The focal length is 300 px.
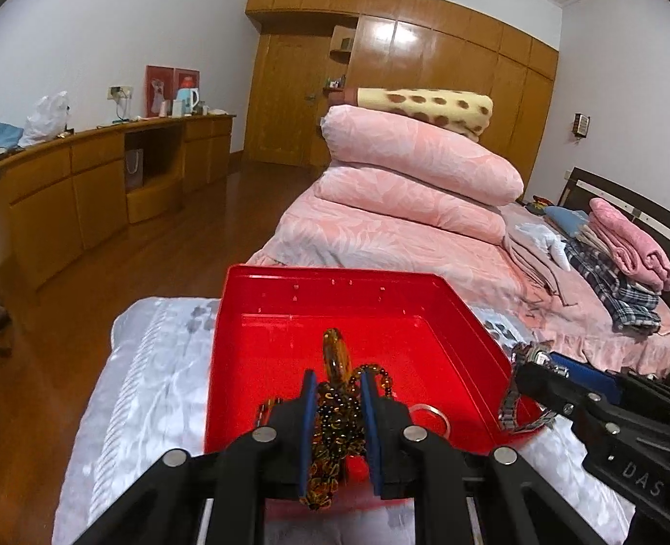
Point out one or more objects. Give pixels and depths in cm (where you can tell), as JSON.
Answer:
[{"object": "red tray", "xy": [338, 291], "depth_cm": 33.1}, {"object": "wooden sideboard", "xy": [96, 180], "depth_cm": 107.2}, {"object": "thin silver ring", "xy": [430, 414]}, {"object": "amber bead necklace", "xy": [332, 421]}]

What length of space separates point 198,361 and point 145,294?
1.00m

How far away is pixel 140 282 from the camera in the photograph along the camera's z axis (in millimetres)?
1079

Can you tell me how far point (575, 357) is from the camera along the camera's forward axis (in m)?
0.71

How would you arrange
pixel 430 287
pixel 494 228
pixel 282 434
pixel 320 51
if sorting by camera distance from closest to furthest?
pixel 282 434
pixel 430 287
pixel 494 228
pixel 320 51

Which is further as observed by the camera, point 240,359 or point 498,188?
point 498,188

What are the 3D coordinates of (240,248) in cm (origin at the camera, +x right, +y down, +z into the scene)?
(-48.5, -12.9, 148.0)

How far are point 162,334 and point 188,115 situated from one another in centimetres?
206.3

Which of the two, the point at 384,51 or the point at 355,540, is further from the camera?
the point at 384,51

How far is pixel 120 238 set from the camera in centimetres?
133.7

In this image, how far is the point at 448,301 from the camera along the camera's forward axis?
1.073 feet

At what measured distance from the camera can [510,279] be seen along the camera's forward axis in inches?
28.47

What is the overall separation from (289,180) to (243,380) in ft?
9.34

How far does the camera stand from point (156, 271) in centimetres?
117.1

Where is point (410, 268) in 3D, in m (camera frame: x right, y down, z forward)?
(0.184, -0.010, 0.708)

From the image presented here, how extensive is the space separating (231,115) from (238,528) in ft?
9.26

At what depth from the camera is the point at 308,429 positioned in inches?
3.09

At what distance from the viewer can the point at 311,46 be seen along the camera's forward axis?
2.87 m
